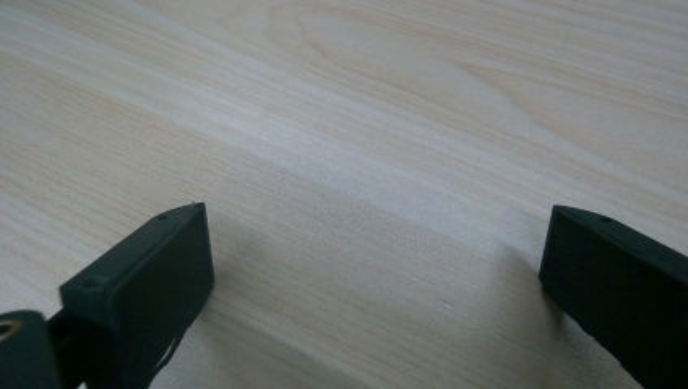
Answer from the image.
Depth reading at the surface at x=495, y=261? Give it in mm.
100
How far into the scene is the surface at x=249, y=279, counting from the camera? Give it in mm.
98
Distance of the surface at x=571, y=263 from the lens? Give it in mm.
76
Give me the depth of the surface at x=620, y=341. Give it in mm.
66
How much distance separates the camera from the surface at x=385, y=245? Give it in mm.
103
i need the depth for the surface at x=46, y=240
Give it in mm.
103
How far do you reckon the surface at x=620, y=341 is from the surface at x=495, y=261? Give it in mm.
36
